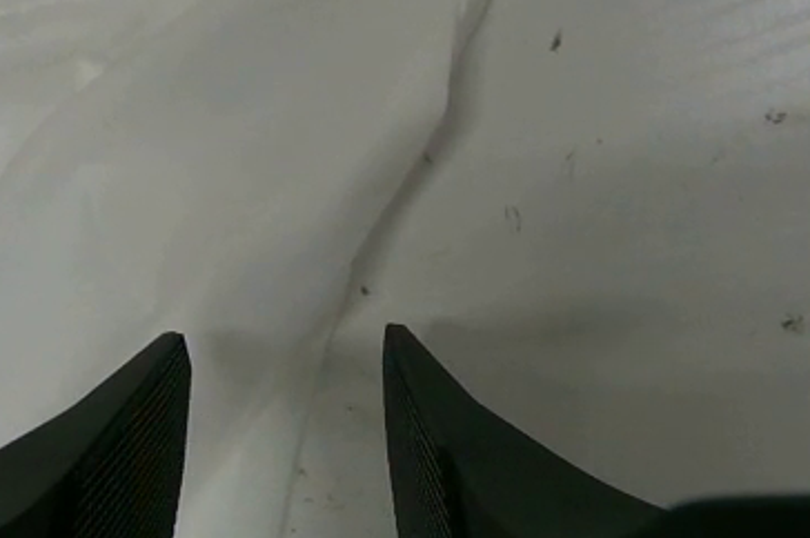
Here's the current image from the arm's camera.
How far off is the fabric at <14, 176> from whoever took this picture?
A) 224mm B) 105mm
A
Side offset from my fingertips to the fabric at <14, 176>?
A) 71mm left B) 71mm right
A
